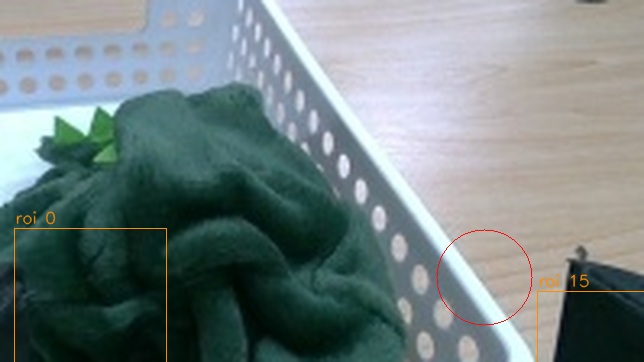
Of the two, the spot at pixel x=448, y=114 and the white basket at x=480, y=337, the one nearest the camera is the white basket at x=480, y=337.
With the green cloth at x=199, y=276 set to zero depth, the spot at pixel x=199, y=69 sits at eighteen centimetres.
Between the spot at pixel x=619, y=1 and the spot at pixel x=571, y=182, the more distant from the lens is the spot at pixel x=619, y=1.
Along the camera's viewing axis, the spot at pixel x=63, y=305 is eighteen centimetres out.
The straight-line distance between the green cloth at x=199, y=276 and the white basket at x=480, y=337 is eight centimetres.
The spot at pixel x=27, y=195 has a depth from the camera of twenty-one centimetres.
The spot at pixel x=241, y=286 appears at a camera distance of twenty centimetres.
